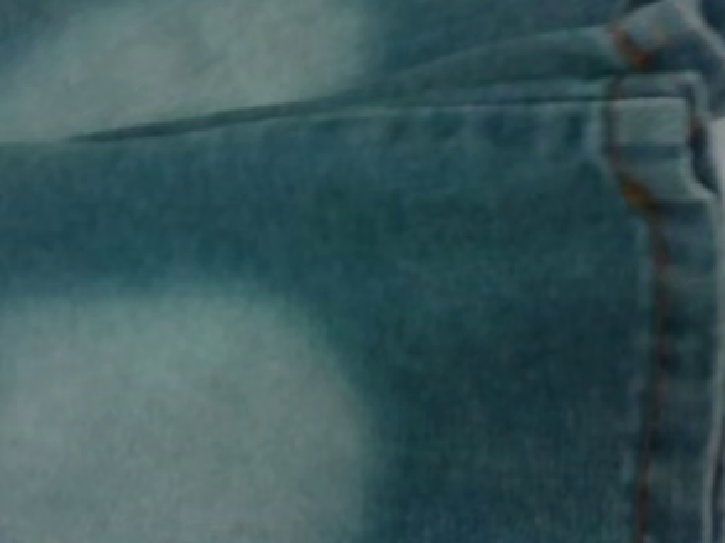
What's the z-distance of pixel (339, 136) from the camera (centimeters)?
Roughly 25.4 centimeters.
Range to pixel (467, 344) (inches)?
9.6 inches.
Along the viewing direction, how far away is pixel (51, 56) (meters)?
Approximately 0.354 meters.
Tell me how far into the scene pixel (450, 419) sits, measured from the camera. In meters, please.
That's 0.242 meters.
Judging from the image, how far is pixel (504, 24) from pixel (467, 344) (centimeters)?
~8.2 centimeters
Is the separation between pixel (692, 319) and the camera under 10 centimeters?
No.
